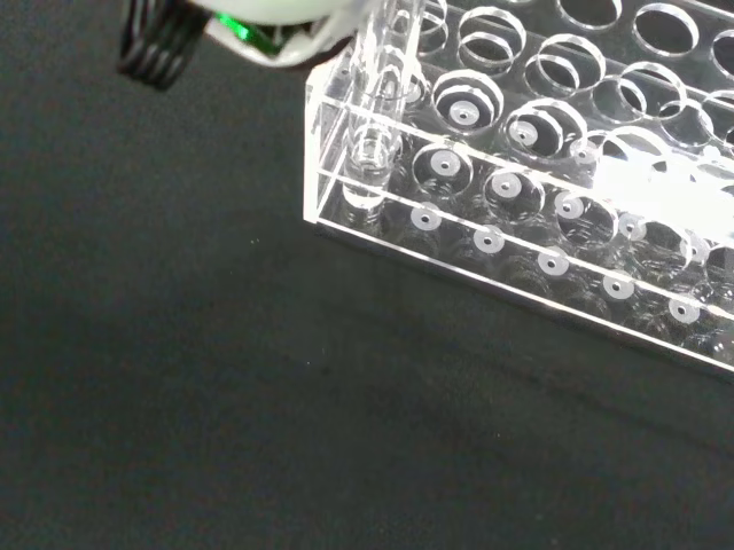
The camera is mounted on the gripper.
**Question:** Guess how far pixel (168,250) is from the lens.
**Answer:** 0.243 m

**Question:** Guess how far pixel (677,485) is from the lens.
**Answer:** 0.227 m

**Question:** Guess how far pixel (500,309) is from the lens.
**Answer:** 0.245 m

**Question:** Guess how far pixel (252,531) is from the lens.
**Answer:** 0.209 m

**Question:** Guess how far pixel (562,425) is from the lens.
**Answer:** 0.231 m

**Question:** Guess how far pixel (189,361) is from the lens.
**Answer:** 0.228 m

